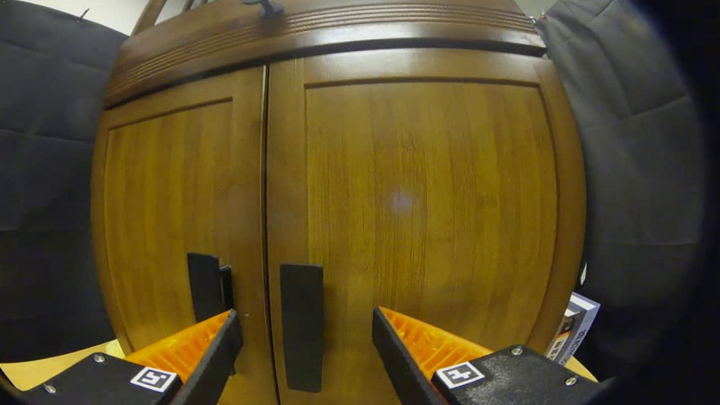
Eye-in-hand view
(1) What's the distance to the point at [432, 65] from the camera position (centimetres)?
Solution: approximately 18.5 centimetres
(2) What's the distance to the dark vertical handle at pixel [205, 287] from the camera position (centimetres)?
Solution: approximately 18.6 centimetres
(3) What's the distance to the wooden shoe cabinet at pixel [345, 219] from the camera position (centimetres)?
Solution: approximately 19.5 centimetres
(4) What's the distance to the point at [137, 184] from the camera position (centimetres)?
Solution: approximately 21.5 centimetres
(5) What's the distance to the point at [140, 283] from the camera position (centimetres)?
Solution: approximately 21.8 centimetres
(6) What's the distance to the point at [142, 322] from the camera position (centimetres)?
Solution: approximately 22.0 centimetres
